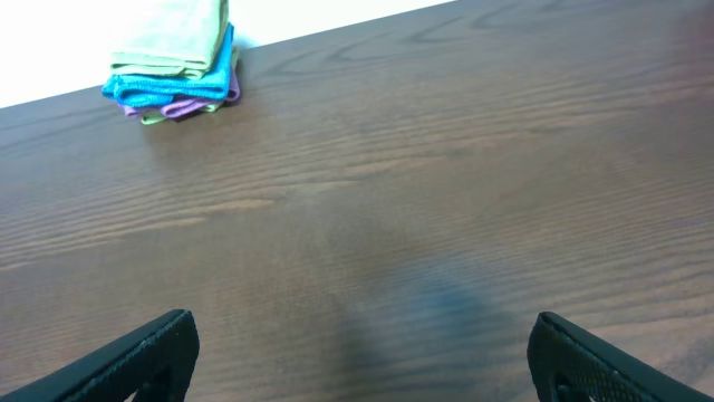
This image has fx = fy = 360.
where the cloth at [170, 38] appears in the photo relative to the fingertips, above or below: above
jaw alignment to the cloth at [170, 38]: left: 20.4cm; up: 6.0cm
